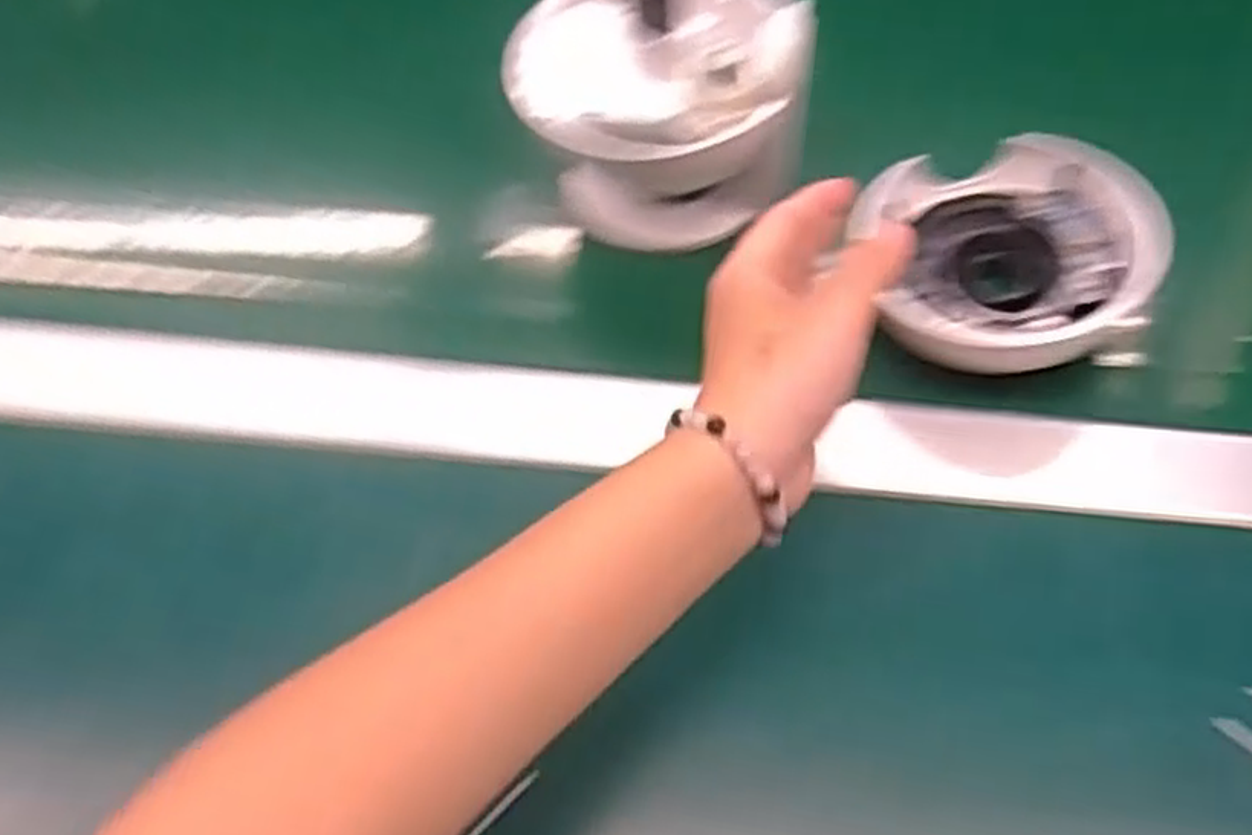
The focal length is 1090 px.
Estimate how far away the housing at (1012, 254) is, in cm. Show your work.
Edge pixels: (850, 233), (1175, 233)
Actual size ≈ 13.8 cm
Apparent size = 1175 − 850 = 325 px
Distance = focal length × actual size / apparent size = 1090 × 13.8 / 325 = 46.3 cm
